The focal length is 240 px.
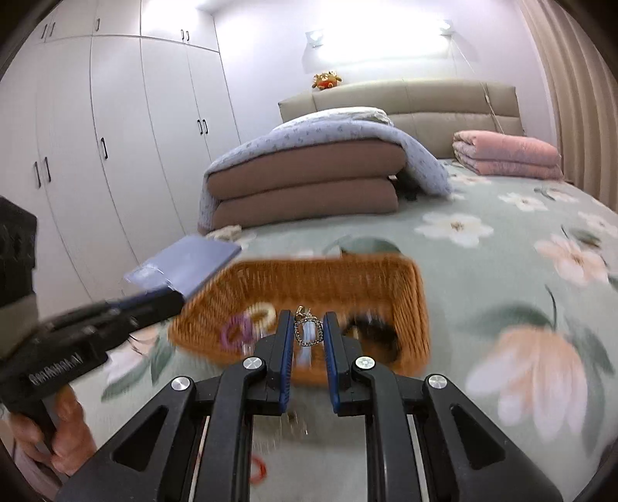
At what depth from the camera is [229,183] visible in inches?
27.64

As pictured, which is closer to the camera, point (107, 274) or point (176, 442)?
point (176, 442)

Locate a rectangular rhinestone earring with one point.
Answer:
(308, 332)

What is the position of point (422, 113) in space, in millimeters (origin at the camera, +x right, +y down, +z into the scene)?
(777, -982, 1266)

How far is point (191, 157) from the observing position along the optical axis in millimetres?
1407

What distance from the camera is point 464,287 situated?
29.6 cm

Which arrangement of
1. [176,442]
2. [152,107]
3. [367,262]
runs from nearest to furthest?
[176,442] → [367,262] → [152,107]

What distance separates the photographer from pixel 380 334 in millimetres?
217

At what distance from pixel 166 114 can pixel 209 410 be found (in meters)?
1.709

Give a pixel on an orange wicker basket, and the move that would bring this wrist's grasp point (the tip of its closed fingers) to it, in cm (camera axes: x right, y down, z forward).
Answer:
(321, 268), offset (1.7, -2.0, 20.5)

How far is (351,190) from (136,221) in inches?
44.45

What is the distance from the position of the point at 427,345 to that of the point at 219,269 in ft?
1.515

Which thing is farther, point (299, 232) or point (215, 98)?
point (215, 98)

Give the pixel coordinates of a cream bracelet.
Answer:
[263, 313]

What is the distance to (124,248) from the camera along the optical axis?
971mm

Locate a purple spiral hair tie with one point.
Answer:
(236,332)

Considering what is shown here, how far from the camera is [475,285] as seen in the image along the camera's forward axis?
11.47 inches

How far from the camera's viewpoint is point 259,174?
2.203 feet

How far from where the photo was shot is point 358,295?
1.055 feet

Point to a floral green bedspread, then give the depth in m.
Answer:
(502, 239), 0.374 m

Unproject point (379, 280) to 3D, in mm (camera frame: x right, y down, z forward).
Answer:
(96, 30, 307)

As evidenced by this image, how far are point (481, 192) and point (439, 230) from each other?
0.417 meters
